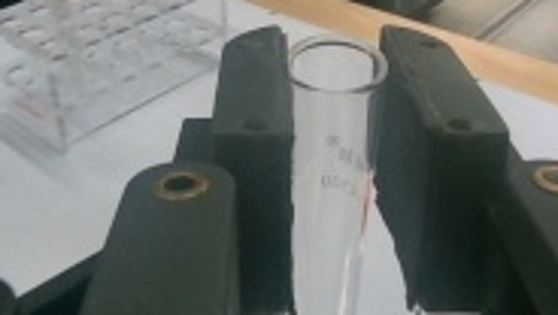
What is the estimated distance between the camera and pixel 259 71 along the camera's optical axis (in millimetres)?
93

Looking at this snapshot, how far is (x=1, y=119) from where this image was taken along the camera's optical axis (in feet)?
1.512

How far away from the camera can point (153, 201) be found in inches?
2.80

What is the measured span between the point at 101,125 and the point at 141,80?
5.4cm

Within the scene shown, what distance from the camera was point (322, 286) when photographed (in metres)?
0.127

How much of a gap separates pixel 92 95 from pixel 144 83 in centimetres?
5.6

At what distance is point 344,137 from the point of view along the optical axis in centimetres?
9.9

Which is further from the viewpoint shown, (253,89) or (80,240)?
(80,240)

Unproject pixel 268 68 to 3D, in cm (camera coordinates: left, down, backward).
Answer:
(0.2, -1.3, -9.3)

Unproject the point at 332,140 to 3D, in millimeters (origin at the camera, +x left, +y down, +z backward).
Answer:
(-8, -3, -99)

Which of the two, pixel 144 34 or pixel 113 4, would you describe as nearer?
pixel 113 4

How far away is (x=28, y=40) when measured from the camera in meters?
0.406

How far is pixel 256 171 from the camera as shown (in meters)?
0.079

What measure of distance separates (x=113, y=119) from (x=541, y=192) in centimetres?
41.5

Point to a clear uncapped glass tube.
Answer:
(329, 228)

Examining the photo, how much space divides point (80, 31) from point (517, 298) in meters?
0.389

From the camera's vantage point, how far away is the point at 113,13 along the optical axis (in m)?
0.443
